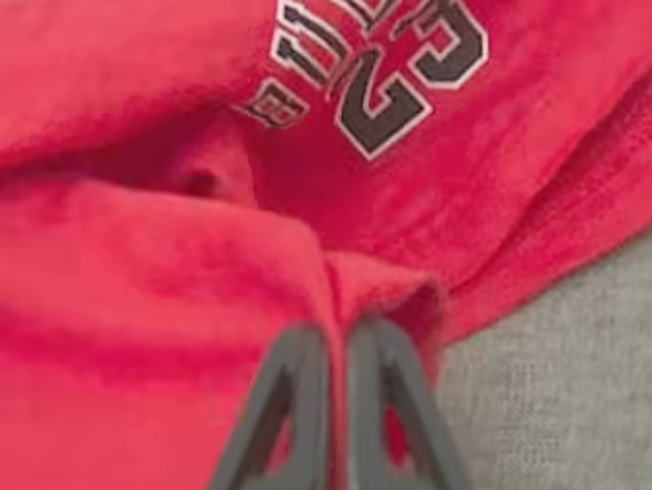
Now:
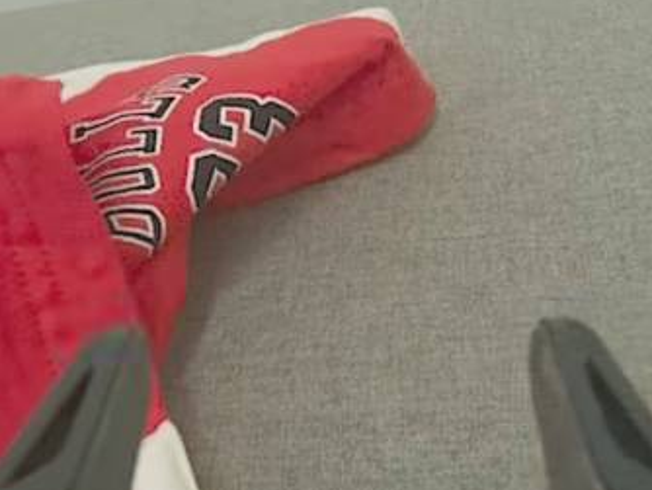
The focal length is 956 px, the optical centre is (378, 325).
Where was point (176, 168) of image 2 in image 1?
moved
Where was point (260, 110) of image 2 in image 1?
moved
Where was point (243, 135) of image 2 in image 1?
moved
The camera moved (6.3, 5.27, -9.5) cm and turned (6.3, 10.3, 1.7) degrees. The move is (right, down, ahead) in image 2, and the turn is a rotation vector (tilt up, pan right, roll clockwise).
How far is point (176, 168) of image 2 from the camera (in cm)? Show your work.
Match in image 1: it moved, so can't triangulate
Depth by eye ≈ 20.6 cm
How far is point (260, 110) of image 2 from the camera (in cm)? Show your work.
Match in image 1: it moved, so can't triangulate
Depth by eye ≈ 22.2 cm
